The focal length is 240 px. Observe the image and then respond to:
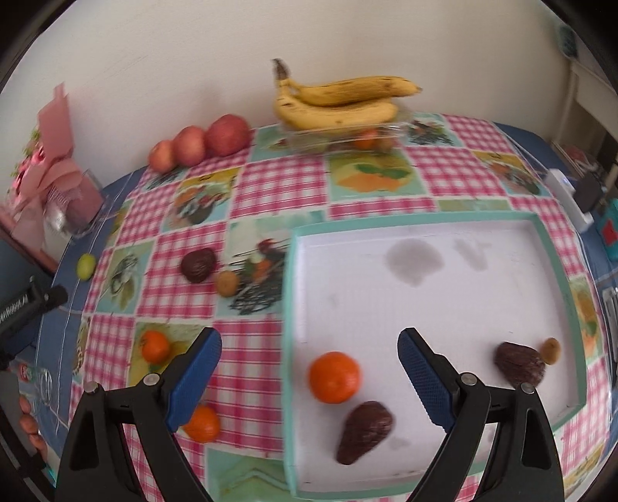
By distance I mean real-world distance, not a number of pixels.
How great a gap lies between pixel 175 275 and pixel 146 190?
0.26 m

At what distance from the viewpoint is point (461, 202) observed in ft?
0.75

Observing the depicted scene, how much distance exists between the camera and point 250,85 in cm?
33.4

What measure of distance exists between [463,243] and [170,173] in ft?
1.65

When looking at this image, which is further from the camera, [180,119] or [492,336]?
[180,119]

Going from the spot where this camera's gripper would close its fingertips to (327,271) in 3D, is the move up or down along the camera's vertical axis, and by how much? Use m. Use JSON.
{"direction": "up", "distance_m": 0.031}

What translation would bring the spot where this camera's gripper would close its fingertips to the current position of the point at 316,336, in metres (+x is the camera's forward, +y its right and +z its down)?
(0.064, 0.006, 0.023)

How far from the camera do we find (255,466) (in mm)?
143

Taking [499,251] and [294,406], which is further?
[499,251]

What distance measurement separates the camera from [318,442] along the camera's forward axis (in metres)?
0.15

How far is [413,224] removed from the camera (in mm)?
211

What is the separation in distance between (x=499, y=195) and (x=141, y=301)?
0.48m

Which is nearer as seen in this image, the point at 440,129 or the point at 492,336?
the point at 492,336

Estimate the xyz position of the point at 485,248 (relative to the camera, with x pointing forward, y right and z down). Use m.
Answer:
(0.200, 0.189, -0.018)

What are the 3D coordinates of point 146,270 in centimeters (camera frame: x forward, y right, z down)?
(27.0, -22.0, 0.7)

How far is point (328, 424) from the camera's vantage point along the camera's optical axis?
0.507ft

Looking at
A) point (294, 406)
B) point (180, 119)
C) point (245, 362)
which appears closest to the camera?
point (294, 406)

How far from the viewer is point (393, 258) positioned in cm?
21.6

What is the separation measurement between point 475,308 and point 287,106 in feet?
1.03

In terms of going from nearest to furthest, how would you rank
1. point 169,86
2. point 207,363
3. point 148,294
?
point 207,363 → point 148,294 → point 169,86

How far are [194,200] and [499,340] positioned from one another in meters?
0.41

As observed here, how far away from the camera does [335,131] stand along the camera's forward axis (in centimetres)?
26.0

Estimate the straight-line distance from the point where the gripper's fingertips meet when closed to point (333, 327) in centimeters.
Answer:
7.0

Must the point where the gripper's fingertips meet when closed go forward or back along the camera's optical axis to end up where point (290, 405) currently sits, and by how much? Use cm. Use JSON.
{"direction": "forward", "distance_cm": 2.1}

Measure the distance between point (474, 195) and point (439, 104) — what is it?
0.26 meters

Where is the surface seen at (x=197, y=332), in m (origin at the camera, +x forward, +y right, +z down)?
(0.216, -0.112, 0.068)

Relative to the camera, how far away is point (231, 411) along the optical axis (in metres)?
0.17
